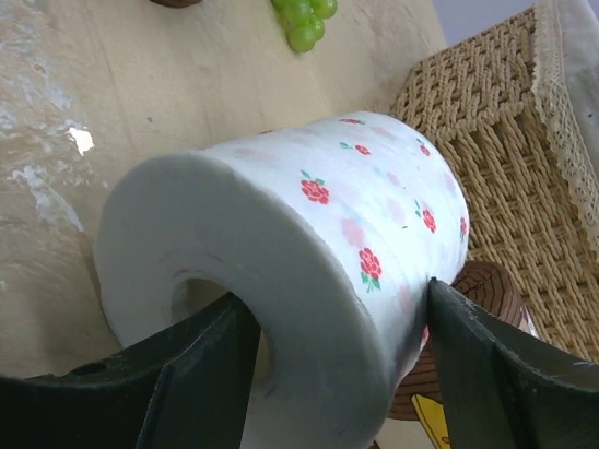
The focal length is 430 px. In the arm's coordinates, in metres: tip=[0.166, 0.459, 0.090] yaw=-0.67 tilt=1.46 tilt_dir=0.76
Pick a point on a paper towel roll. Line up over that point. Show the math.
Paper towel roll: pixel (325, 221)
Going straight down, the gripper lands at: (343, 289)
Offset right in the picture ≈ -0.039 m
Offset up in the picture ≈ -0.002 m
Picture right, in the arm's axes = (cos(yaw), sin(yaw)) = (cos(-0.67), sin(-0.67)) = (0.784, -0.621)
Picture up, in the arm's axes = (-sin(yaw), cos(yaw)) = (0.621, 0.784)
Move = offset right · picture right + offset up · picture up = -0.039 · (0.784, -0.621) + (-0.002) · (0.621, 0.784) = (-0.032, 0.023) m
New position = tip + move = (0.166, 0.459) + (-0.032, 0.023) = (0.134, 0.482) m
Distance to move = √((-0.032)² + 0.023²) = 0.039 m
Lined up already (within 0.02 m)? 0.039 ≥ 0.02, so no
